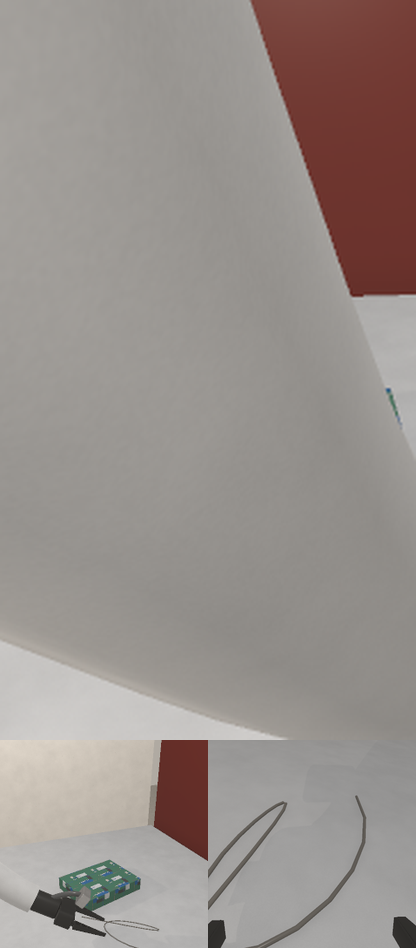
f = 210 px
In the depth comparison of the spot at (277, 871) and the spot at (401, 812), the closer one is the spot at (277, 871).
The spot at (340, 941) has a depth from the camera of 11.5cm.
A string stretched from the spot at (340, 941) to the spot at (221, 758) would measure 28.0cm.
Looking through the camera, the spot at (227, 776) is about 24.9cm away.
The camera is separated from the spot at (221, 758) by 28.7cm.
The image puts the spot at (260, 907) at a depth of 12.3cm.
